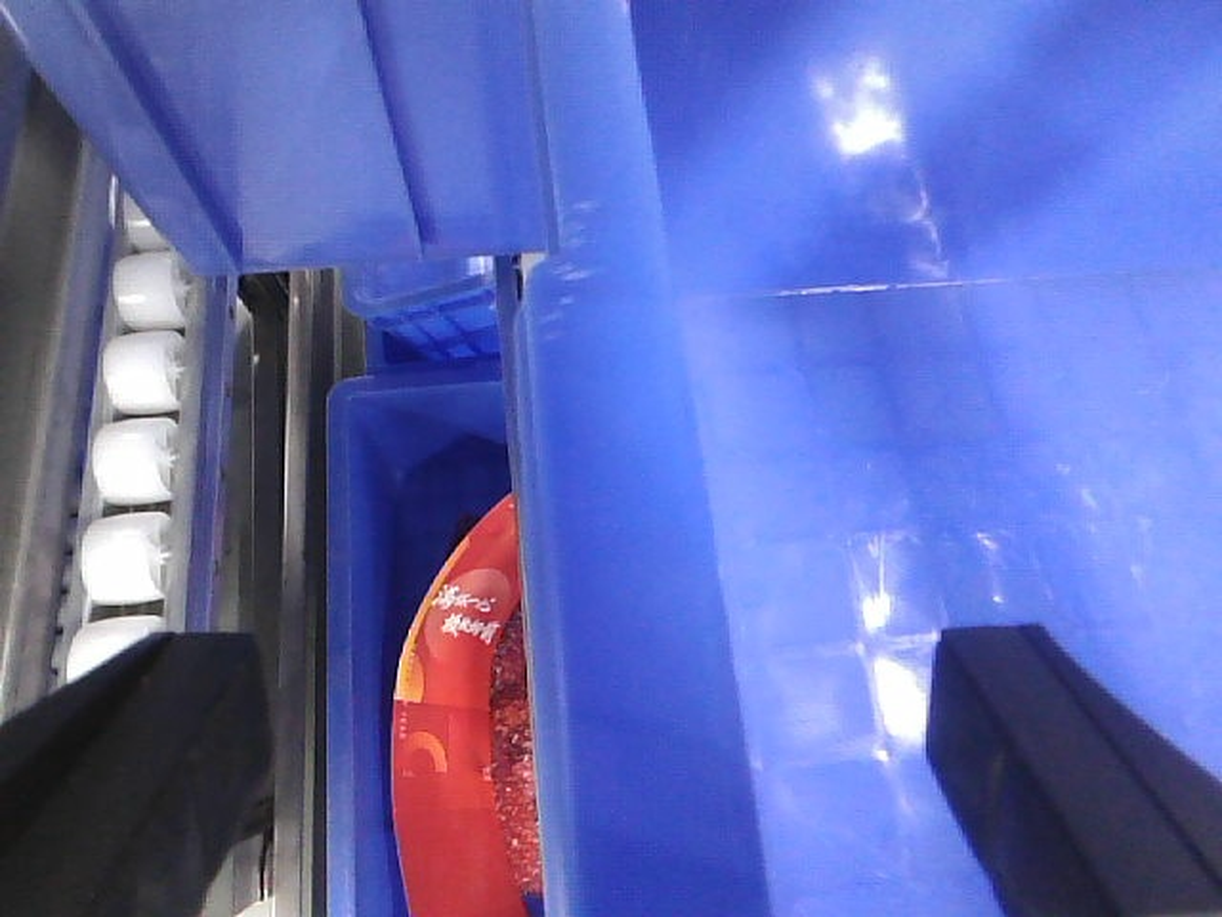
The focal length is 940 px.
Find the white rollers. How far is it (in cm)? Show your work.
Pixel: (144, 383)
Edge pixels: (144, 333), (144, 415)
Apparent size = 415 - 333 = 82 px
Actual size ~ 3.1 cm
Depth = focal length * actual size / apparent size = 940 * 3.1 / 82 = 35.5 cm
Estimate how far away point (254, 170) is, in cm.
29.2
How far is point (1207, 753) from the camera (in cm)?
26.5
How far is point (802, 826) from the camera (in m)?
0.268
